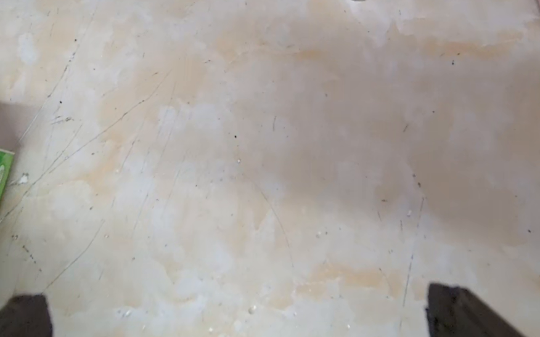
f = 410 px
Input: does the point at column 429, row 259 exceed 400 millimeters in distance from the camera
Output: No.
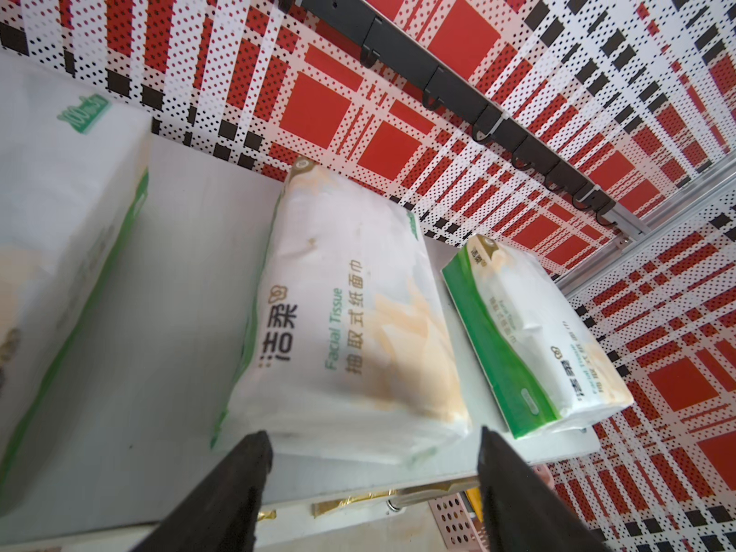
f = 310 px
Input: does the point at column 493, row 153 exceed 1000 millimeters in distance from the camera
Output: No.
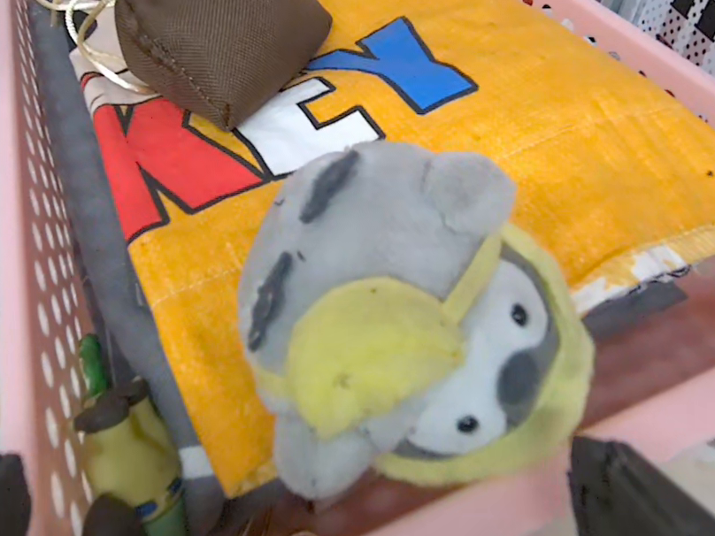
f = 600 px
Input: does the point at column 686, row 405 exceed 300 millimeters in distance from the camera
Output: No.
